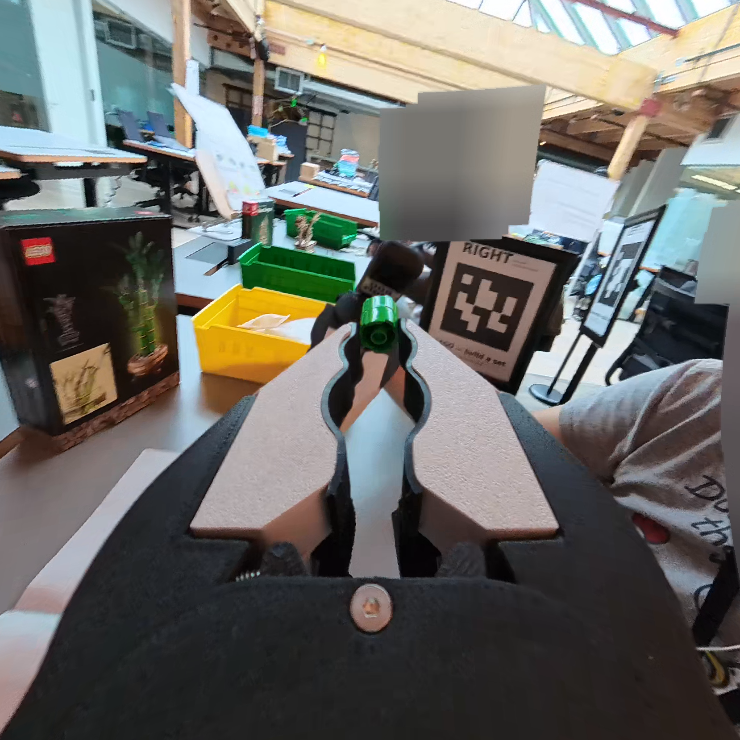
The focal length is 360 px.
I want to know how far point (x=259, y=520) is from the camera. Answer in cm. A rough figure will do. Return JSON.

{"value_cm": 7}

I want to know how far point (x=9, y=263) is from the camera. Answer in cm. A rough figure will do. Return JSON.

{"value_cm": 34}

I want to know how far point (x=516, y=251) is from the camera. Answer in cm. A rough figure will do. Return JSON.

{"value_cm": 64}

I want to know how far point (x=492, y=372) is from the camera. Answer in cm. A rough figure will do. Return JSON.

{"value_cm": 77}

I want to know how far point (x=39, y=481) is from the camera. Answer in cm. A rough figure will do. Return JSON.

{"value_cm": 41}

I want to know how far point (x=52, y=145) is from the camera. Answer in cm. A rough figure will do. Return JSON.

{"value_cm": 227}

